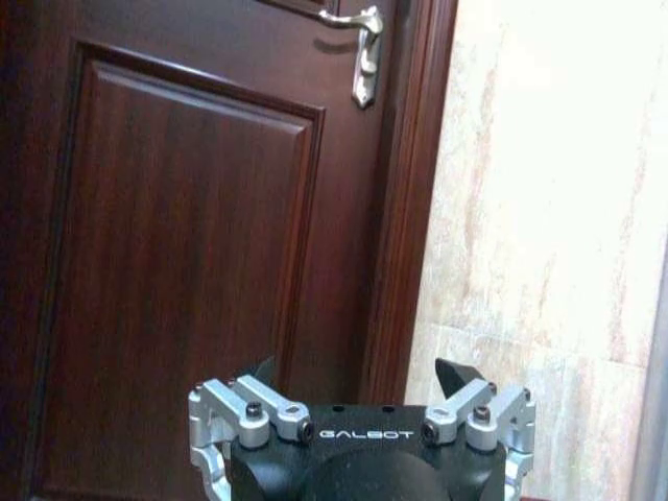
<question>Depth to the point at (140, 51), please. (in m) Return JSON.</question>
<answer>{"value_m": 0.601}</answer>
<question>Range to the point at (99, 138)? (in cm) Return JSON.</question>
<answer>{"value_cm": 59.4}</answer>
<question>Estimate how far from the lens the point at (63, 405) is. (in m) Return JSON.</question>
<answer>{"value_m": 0.602}</answer>
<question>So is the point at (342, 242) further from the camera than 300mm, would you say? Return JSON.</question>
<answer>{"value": true}</answer>
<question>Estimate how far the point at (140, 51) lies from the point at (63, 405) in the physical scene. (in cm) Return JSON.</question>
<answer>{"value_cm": 49.5}</answer>
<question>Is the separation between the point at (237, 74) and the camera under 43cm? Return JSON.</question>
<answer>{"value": false}</answer>
